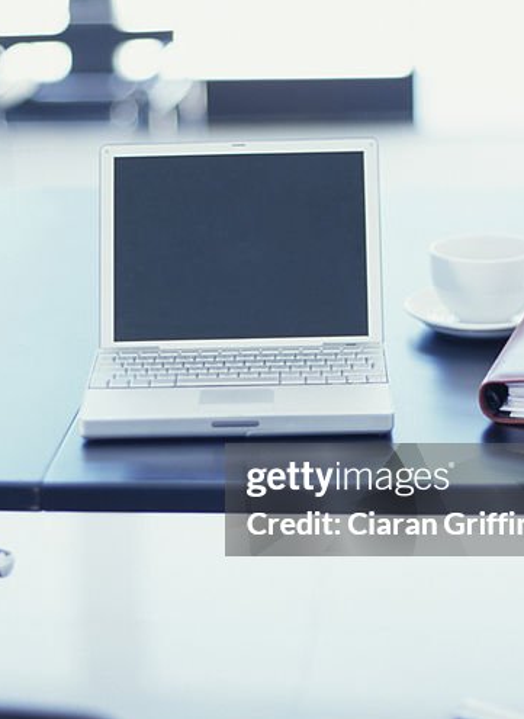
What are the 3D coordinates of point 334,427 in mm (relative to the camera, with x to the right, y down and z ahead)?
(64, 59, 1363)

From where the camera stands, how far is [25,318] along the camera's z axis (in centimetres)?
171

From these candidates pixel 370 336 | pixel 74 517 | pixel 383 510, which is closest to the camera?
pixel 383 510

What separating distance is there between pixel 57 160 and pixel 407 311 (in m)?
4.35

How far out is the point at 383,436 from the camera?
1366 millimetres

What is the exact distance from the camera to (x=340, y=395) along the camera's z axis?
4.60 feet

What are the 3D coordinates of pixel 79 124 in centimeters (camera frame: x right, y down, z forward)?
(-69, -88, 579)

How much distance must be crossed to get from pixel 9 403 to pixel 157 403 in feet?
0.54

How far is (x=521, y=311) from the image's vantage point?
162 cm

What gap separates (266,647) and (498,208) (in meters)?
0.78

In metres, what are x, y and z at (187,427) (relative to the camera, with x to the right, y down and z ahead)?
(-0.07, 0.06, 1.37)

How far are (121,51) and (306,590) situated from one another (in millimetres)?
3334

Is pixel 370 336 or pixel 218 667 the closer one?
pixel 370 336

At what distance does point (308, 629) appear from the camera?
8.11ft

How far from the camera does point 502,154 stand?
5.83 metres

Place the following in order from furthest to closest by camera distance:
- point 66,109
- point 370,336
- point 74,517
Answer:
point 66,109
point 74,517
point 370,336

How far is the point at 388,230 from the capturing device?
206 centimetres

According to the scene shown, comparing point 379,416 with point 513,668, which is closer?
point 379,416

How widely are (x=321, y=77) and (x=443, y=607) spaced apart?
410 centimetres

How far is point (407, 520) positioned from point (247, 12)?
524cm

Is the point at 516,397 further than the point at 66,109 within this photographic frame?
No

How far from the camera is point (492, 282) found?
159 centimetres

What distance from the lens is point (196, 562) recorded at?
273 centimetres
